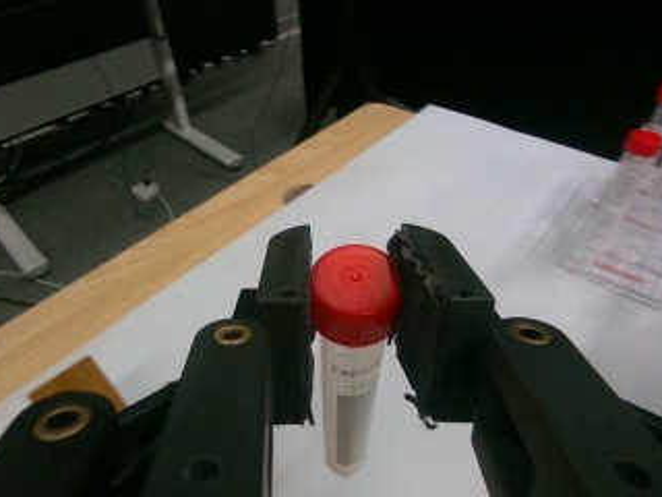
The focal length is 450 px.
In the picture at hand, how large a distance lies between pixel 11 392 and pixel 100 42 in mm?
1655

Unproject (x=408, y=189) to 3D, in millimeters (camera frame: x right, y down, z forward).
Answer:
(84, -64, 495)

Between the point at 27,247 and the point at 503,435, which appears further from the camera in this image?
the point at 27,247

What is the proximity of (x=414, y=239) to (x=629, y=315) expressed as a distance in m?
0.36

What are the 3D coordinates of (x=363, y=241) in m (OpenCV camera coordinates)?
(0.030, -0.007, 0.436)

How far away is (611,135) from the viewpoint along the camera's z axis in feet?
3.29

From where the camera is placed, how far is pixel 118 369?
0.34m

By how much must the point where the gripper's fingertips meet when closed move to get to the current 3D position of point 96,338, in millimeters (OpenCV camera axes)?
(-196, 65, 242)

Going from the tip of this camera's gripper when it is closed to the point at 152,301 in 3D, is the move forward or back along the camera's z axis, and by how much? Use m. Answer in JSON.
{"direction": "forward", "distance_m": 0.271}

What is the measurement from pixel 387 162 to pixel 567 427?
49.9 cm

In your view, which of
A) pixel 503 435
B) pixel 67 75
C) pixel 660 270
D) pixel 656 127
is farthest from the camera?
pixel 67 75

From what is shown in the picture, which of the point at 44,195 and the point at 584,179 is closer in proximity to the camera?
the point at 584,179

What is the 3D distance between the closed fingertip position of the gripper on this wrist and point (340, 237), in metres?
0.33

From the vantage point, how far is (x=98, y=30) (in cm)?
159.9

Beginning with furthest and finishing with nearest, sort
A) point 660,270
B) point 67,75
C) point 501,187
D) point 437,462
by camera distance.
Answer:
point 67,75 → point 501,187 → point 660,270 → point 437,462

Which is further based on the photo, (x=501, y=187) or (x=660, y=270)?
(x=501, y=187)

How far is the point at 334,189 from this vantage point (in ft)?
1.64

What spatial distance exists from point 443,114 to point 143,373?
0.49m

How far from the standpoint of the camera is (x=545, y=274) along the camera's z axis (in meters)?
0.40

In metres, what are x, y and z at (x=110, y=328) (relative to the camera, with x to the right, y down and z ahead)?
(-0.182, 0.066, 0.363)

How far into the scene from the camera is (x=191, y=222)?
49.3 centimetres

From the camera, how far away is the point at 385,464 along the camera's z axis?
0.28 m

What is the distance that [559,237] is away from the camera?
1.420ft

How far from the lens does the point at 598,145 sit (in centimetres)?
103.8

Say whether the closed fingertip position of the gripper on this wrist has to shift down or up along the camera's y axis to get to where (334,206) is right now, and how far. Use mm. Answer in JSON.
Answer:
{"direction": "up", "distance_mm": 52}

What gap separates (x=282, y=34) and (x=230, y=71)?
51.9 centimetres

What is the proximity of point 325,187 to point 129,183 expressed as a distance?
52.49 inches
